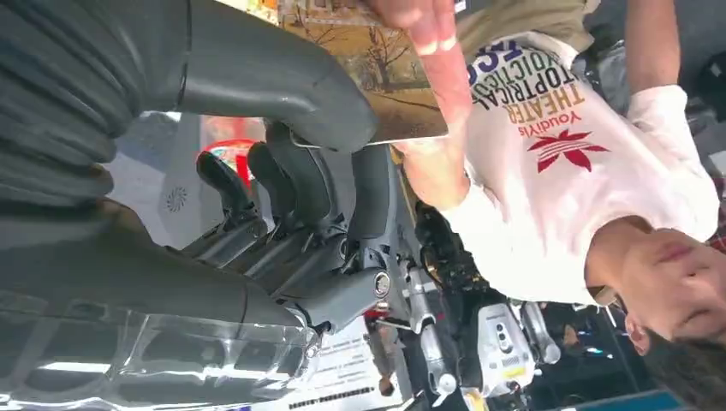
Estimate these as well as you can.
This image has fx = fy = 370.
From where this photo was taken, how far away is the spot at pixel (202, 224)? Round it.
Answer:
1.22 m.
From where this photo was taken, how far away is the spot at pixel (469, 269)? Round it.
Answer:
1.83 m.
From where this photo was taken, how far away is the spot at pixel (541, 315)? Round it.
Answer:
1.84 m.
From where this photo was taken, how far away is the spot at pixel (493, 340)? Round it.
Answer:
1.66 m.
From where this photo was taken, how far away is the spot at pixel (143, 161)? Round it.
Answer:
1.85 m.
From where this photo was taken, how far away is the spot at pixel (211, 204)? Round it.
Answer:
1.27 m.
